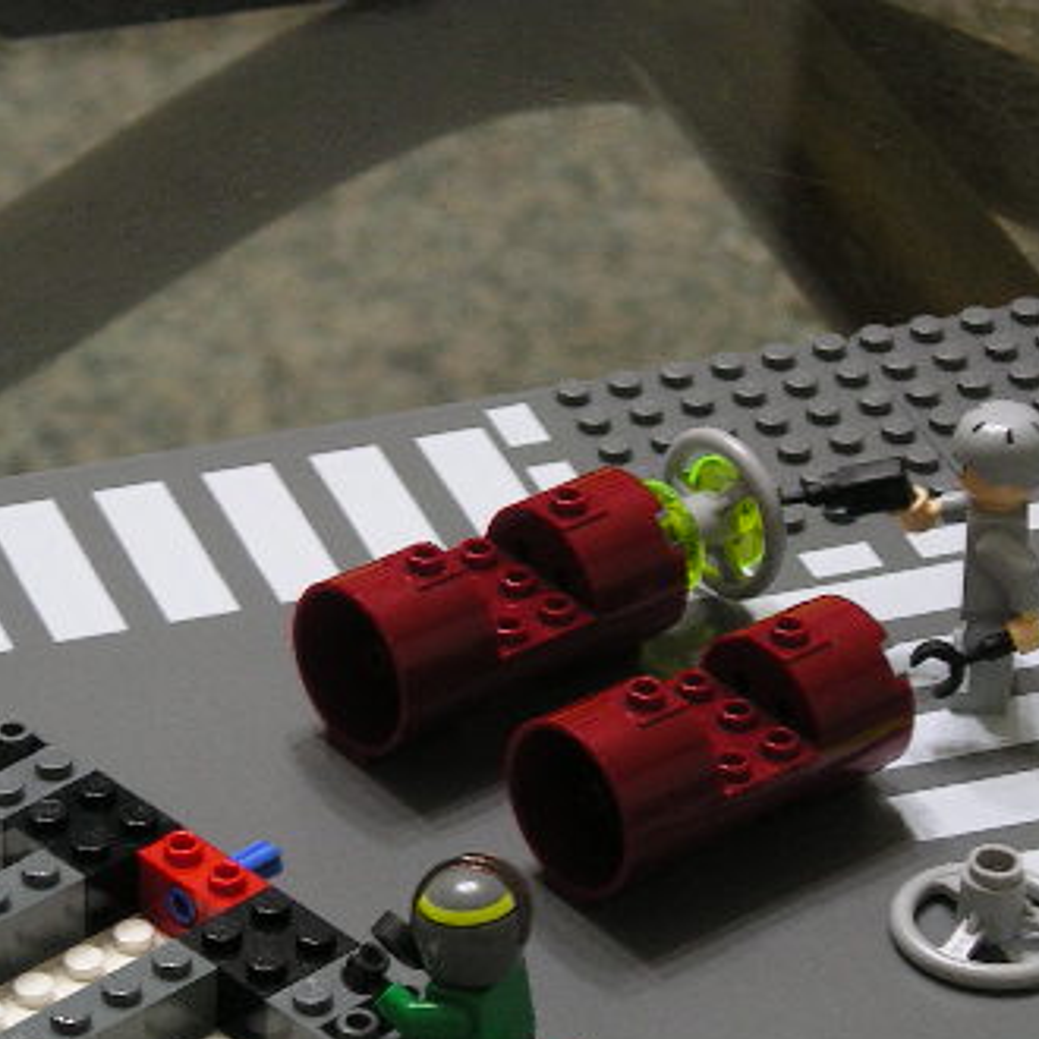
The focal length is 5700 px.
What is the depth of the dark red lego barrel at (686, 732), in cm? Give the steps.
Endpoints: (520, 834), (890, 656)
Real size ≈ 5.2 cm
Apparent size = √((890 - 520)² + (834 - 656)²) = 411 px
Distance = focal length × real size / apparent size = 5700 × 5.2 / 411 = 72.1 cm
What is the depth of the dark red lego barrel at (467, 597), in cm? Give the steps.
Endpoints: (304, 690), (671, 531)
Real size ≈ 5.2 cm
Apparent size = √((671 - 304)² + (690 - 531)²) = 400 px
Distance = focal length × real size / apparent size = 5700 × 5.2 / 400 = 74.1 cm
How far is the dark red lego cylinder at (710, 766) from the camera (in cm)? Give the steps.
Endpoints: (521, 834), (889, 656)
Real size ≈ 5.1 cm
Apparent size = √((889 - 521)² + (834 - 656)²) = 409 px
Distance = focal length × real size / apparent size = 5700 × 5.1 / 409 = 71.1 cm
